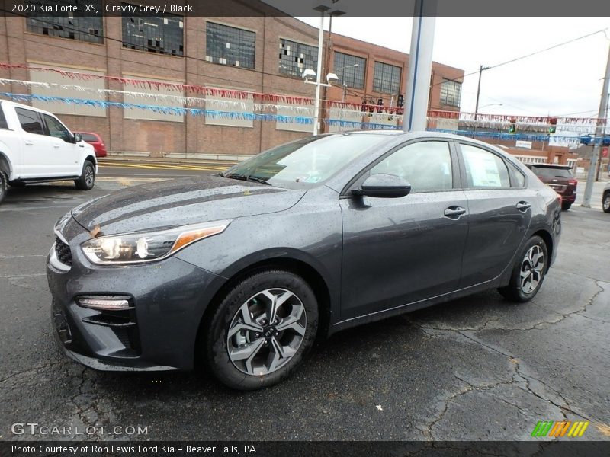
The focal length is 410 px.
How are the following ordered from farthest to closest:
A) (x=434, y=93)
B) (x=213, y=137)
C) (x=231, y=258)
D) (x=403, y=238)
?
(x=434, y=93), (x=213, y=137), (x=403, y=238), (x=231, y=258)

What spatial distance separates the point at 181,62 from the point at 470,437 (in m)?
35.3

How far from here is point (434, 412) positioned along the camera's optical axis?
2314 mm

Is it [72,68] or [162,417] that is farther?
[72,68]

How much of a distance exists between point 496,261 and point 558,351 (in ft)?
2.74

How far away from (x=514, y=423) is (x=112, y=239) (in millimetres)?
2386

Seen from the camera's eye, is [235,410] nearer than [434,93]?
Yes

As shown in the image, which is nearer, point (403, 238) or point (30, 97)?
point (403, 238)

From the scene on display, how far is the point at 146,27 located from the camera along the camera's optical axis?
3094 centimetres

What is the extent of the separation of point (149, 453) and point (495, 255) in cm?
299

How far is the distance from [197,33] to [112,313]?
1400 inches

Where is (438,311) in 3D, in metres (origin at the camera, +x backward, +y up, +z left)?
(-3.81, -0.78, -1.25)

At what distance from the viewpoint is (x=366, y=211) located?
8.75 ft

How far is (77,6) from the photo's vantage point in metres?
28.5

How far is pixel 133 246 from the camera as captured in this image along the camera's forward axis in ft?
6.71

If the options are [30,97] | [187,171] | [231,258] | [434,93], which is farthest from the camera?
[434,93]

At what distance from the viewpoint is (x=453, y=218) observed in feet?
10.2

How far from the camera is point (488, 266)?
3512 millimetres

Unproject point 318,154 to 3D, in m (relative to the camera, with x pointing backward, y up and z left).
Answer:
(-3.18, 0.58, -0.10)

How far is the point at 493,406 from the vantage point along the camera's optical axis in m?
2.41

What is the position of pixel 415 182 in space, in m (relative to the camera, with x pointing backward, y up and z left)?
(-3.09, 0.35, -0.84)

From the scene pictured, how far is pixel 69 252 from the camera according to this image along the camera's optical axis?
7.18ft

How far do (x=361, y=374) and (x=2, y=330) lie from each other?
2.59 meters
